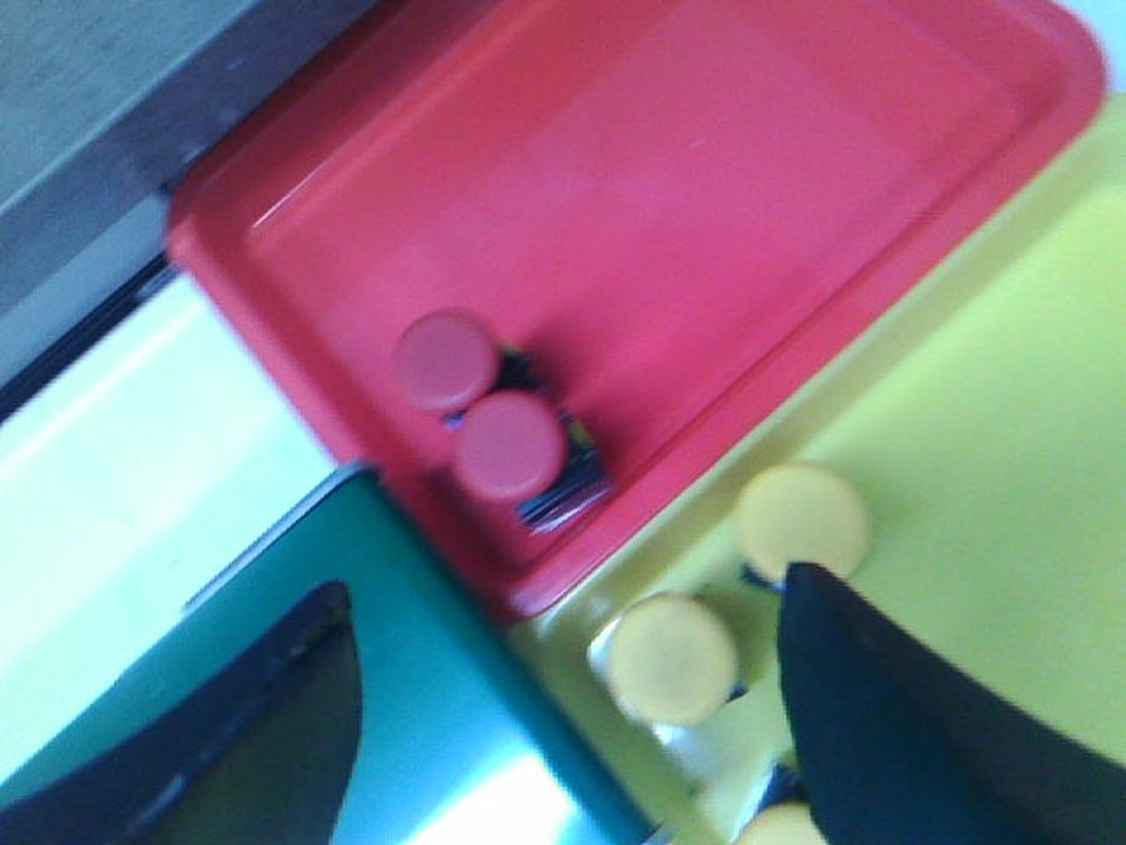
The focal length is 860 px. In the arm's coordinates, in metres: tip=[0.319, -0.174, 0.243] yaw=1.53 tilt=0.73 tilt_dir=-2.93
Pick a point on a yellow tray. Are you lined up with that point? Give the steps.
Yellow tray: at (1001, 423)
Spot straight below the gripper: (689, 680)
Offset right in the image: about 0.113 m
Offset up in the image: about 0.091 m
Image right, in the arm's axes = (cos(yaw), sin(yaw)) = (cos(1.53), sin(1.53)) = (0.041, 0.999)
Image up, in the arm's axes = (-sin(yaw), cos(yaw)) = (-0.999, 0.041)
Move = offset right * image right + offset up * image up = 0.113 * (0.041, 0.999) + 0.091 * (-0.999, 0.041) = (-0.086, 0.117) m
Goal = tip + move = (0.319, -0.174) + (-0.086, 0.117) = (0.233, -0.057) m
Distance to move = sqrt((-0.086)^2 + 0.117^2) = 0.145 m
Lined up (within 0.02 m)? 0.145 >= 0.02, so no
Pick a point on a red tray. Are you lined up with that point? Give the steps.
Red tray: at (739, 194)
Spot straight below the gripper: (689, 680)
Offset right in the image: about 0.028 m
Offset up in the image: about 0.196 m
Image right, in the arm's axes = (cos(yaw), sin(yaw)) = (cos(1.53), sin(1.53)) = (0.041, 0.999)
Image up, in the arm's axes = (-sin(yaw), cos(yaw)) = (-0.999, 0.041)
Move = offset right * image right + offset up * image up = 0.028 * (0.041, 0.999) + 0.196 * (-0.999, 0.041) = (-0.195, 0.036) m
Goal = tip + move = (0.319, -0.174) + (-0.195, 0.036) = (0.124, -0.138) m
Distance to move = sqrt((-0.195)^2 + 0.036^2) = 0.198 m
Lined up (within 0.02 m)? 0.198 >= 0.02, so no
